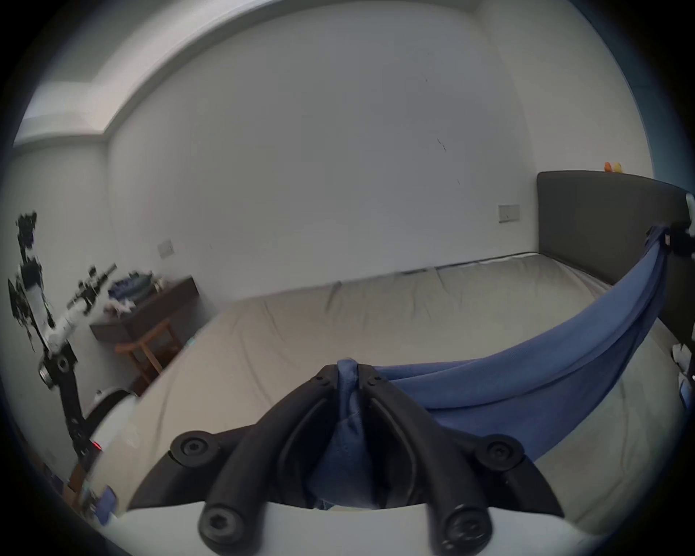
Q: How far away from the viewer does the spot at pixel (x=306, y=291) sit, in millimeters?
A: approximately 1069 mm
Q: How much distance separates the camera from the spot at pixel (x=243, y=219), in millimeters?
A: approximately 995 mm
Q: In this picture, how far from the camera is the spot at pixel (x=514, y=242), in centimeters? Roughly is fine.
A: approximately 97 cm
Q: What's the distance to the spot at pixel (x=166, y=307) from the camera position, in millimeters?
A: approximately 895 mm
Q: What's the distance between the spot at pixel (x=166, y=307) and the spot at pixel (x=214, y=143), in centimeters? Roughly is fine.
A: approximately 97 cm
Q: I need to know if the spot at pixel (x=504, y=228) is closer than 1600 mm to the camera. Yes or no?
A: yes
